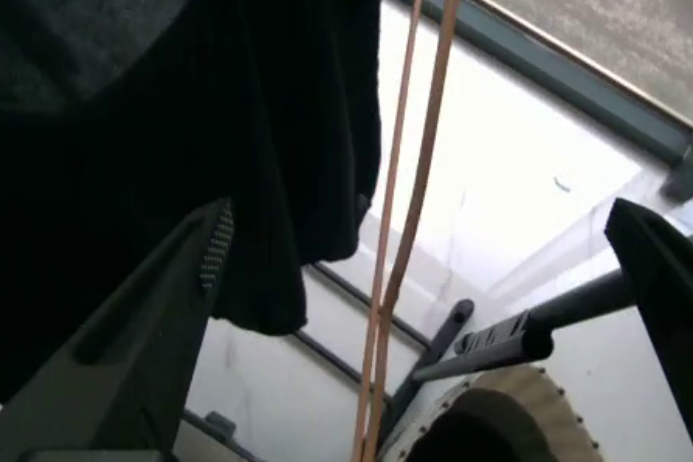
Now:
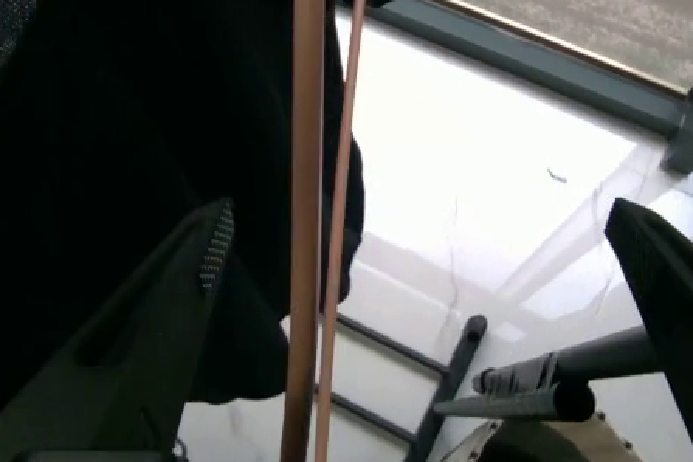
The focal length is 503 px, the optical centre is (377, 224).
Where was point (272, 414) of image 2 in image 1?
[264, 360]
